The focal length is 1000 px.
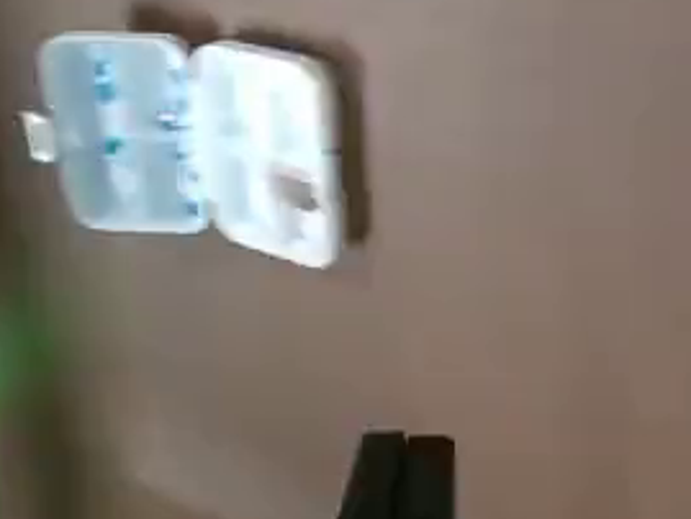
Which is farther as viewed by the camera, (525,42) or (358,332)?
(358,332)

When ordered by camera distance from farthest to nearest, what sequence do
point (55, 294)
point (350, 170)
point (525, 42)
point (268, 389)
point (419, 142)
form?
1. point (55, 294)
2. point (268, 389)
3. point (350, 170)
4. point (419, 142)
5. point (525, 42)

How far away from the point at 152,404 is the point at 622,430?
13.16 inches

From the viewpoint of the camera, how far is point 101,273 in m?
0.65

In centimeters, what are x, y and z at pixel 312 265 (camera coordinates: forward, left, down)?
(50.8, 1.5, 0.2)

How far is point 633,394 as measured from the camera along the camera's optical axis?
45.8 cm

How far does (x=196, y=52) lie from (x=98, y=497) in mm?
426

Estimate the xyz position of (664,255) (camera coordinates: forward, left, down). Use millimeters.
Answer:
(412, -135, -1)

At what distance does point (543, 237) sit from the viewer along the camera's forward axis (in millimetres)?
442

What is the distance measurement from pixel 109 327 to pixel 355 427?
7.43 inches

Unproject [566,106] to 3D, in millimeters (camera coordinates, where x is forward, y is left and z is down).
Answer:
(402, -92, -63)

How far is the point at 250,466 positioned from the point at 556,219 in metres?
0.31

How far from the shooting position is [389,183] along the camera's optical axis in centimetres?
47.6

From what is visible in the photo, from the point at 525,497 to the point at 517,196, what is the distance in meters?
0.18

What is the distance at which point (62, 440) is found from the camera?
781 mm

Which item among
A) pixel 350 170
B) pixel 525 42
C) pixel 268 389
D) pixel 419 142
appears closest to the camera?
pixel 525 42

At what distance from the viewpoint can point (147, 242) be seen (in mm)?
606

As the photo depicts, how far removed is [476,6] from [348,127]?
98 millimetres

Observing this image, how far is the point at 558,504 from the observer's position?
0.52 metres

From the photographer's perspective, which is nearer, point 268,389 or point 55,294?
point 268,389

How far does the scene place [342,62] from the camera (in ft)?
1.50

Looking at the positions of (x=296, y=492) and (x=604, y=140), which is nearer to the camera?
(x=604, y=140)

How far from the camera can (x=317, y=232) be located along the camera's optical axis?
1.641 ft
